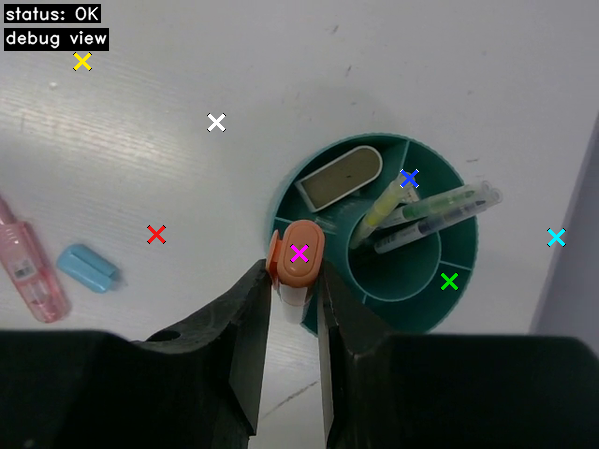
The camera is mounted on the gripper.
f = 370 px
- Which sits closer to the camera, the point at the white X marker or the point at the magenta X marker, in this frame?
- the point at the magenta X marker
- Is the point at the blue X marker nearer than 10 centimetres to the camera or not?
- no
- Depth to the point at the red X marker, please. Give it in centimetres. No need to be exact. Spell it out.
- thirty-one centimetres
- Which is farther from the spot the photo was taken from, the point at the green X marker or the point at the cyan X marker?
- the point at the cyan X marker
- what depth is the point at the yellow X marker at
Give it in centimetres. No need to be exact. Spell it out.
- twenty-nine centimetres
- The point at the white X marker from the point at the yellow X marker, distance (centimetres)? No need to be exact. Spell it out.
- eleven centimetres
